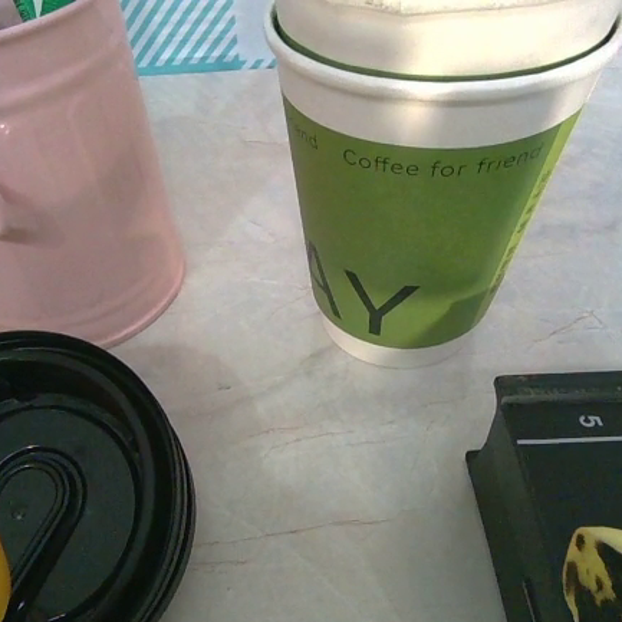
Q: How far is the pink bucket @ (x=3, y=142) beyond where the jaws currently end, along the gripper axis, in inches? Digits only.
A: 3.6
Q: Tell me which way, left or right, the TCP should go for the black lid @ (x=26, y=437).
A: left
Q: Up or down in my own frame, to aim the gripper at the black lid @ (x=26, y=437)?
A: down
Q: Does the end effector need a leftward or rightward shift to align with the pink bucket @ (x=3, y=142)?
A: left
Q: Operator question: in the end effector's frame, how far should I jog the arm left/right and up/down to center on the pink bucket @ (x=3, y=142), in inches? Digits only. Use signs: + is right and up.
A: (-3.0, 2.2)
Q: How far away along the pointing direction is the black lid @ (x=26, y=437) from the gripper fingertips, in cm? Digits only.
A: 6.4
